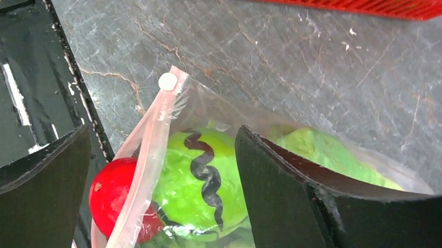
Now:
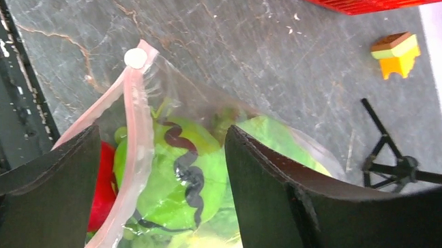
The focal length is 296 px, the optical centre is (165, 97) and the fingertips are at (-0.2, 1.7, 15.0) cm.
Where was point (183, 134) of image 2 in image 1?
[201, 138]
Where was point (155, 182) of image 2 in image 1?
[173, 180]
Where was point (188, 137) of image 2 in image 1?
[206, 141]
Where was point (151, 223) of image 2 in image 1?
[172, 221]
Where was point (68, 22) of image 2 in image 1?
[120, 62]
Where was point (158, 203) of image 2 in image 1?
[177, 201]
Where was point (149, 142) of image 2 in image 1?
[162, 144]
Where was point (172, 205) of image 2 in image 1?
[191, 204]
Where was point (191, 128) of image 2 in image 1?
[213, 135]
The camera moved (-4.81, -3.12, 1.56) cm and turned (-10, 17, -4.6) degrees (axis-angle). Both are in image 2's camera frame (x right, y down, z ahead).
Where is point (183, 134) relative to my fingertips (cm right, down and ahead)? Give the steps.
Same point in image 1: (201, 138)
Lens distortion: small
Without the rotation = (201, 138) rotated by (10, -17, 4.6) degrees = (111, 85)
Shift in x = 111 - 183 = -72 px
Pixels from centre = 111 - 165 = -54 px
Depth = (focal length · move right - pixels from centre · move ahead) / shift = (296 · (-4.81) - (-54) · 1.56) / (-72) = (-1423.76 - (-84.24)) / (-72) = -1339.52 / (-72) = 18.6 cm
Right of the camera = (x - centre x) · depth / focal length = (183 - 165) · 18.6 / 296 = 1.1 cm
Down from the camera = (y - centre y) · depth / focal length = (134 - 97) · 18.6 / 296 = 2.3 cm
Offset = (right, down, depth) - fingertips = (1.1, 2.3, 18.6) - (-0.2, 1.7, 15.0) = (1.3, 0.6, 3.6) cm
Is that point where the fingertips would close? no
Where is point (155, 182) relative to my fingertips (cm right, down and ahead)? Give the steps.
Same point in image 1: (173, 180)
Lens distortion: small
Without the rotation = (173, 180) rotated by (10, -17, 4.6) degrees = (80, 125)
Shift in x = 80 - 155 = -75 px
Pixels from centre = 80 - 165 = -85 px
Depth = (focal length · move right - pixels from centre · move ahead) / shift = (296 · (-4.81) - (-85) · 1.56) / (-75) = (-1423.76 - (-132.6)) / (-75) = -1291.16 / (-75) = 17.2 cm
Right of the camera = (x - centre x) · depth / focal length = (155 - 165) · 17.2 / 296 = -0.6 cm
Down from the camera = (y - centre y) · depth / focal length = (182 - 97) · 17.2 / 296 = 4.9 cm
Offset = (right, down, depth) - fingertips = (-0.6, 4.9, 17.2) - (-0.2, 1.7, 15.0) = (-0.4, 3.2, 2.2) cm
Is that point where the fingertips would close? no
